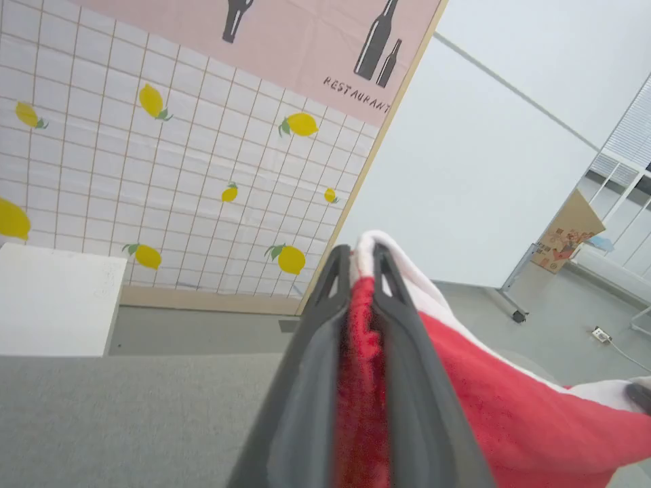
When the pink poster near (293, 41) and pixel (510, 165) are compared by camera distance, the farther is pixel (510, 165).
Relative to the camera, pixel (421, 194) sits at a depth of 113.9 cm.
Of pixel (422, 27) and pixel (527, 259), the more distant from the viewpoint is pixel (527, 259).
Pixel (576, 316) sits 199.8 cm from the camera.
From the pink poster near (293, 41) to pixel (510, 165) it is 95.2 cm.
As far as I can tell, pixel (38, 159) is 60.4 cm from the camera.
distance from pixel (576, 316) to pixel (527, 259) is roughly 84.4 cm
Pixel (256, 196) appears at a camera distance of 77.6 cm.
